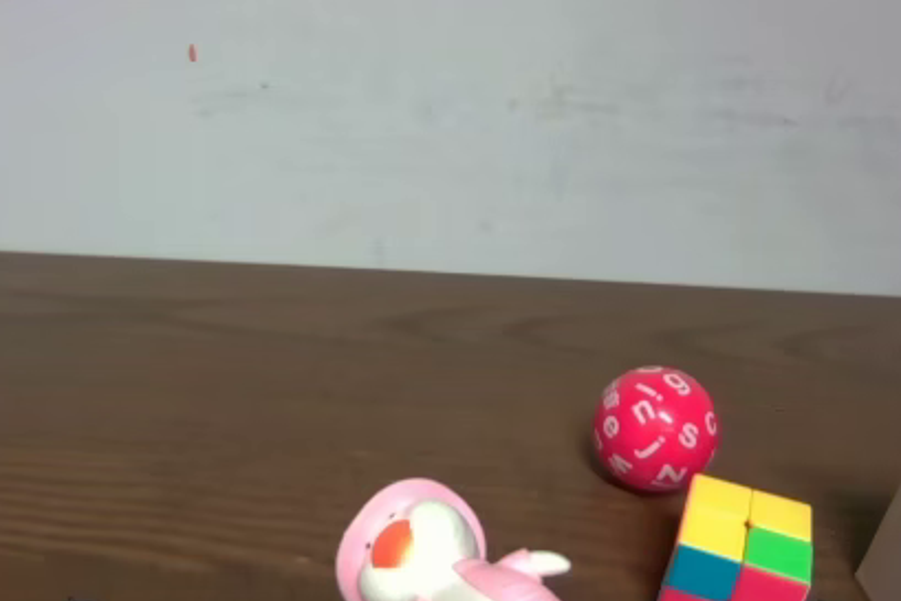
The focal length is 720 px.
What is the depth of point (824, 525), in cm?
36.5
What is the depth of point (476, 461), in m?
0.396
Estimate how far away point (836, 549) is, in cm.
34.9
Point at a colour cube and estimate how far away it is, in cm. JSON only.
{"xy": [736, 577], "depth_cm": 27.3}
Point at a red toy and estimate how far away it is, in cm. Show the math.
Position in the image: (655, 423)
Endpoints: (595, 418), (717, 439)
Size in pixels = √((717 − 595)² + (439 − 418)²) = 124 px
True size ≈ 5.9 cm
Depth = focal length × true size / size in pixels = 720 × 5.9 / 124 = 34.3 cm
